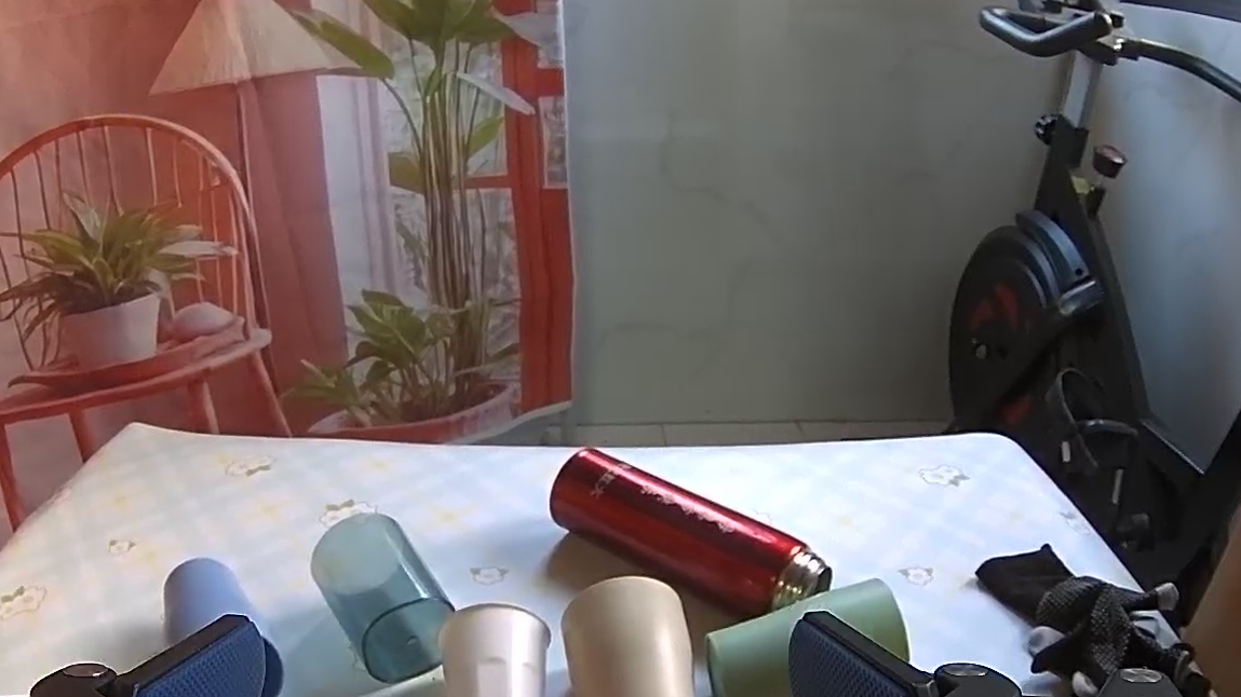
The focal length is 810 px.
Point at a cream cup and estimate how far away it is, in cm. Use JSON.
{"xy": [633, 680], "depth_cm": 38.2}
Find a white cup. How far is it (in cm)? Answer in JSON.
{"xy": [494, 668], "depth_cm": 39.8}
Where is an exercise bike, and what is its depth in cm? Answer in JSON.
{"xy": [1093, 279], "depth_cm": 95.2}
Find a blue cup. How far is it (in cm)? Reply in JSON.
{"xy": [198, 595], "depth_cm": 44.4}
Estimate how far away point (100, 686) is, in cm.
8.4
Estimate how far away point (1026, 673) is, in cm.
41.4
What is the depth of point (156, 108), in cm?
85.3
